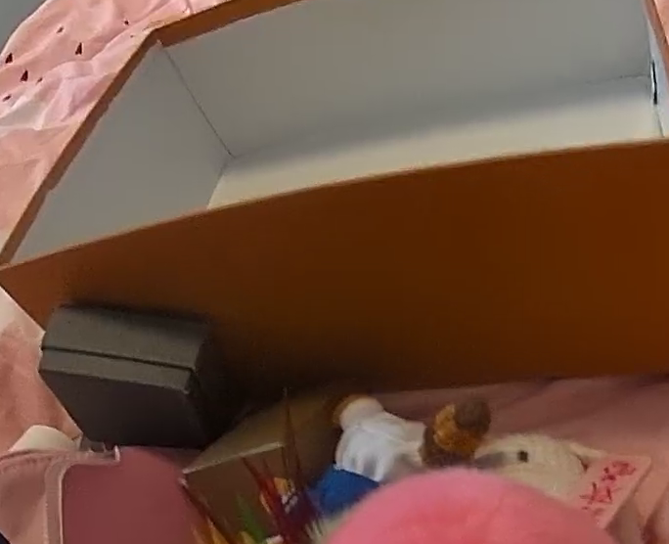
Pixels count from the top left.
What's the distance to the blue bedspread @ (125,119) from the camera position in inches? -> Can't see any blue bedspread.
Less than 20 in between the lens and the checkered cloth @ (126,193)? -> No checkered cloth visible.
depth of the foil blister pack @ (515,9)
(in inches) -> Not in view.
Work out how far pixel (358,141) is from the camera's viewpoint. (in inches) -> 18.6
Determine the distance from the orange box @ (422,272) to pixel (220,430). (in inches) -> 4.8
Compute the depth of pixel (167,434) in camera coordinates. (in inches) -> 12.6
